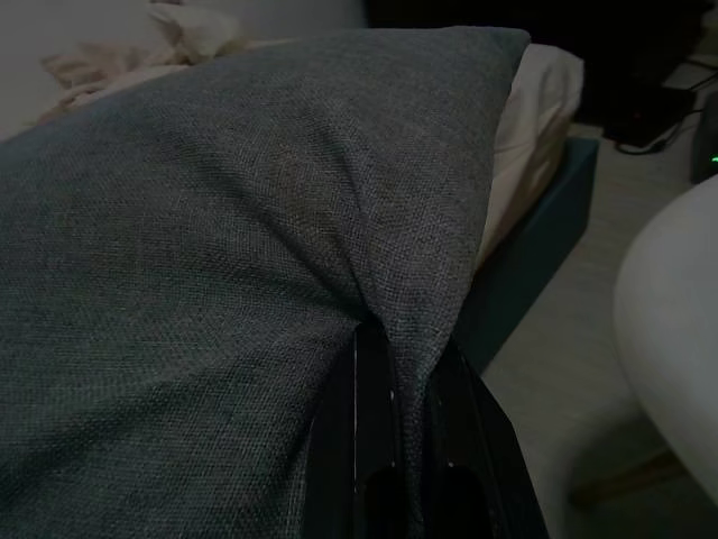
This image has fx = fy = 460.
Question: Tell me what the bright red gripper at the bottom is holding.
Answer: The gripper is black, not red; it's holding grey fabric.

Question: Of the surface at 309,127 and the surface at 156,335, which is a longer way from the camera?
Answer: The more distant is the surface at 309,127.

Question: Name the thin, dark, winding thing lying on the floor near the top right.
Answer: A black cable

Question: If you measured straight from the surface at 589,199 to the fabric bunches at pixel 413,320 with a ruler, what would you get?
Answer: ~90 centimeters

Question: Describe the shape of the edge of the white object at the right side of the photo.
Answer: Its edge is smoothly curved and rounded.

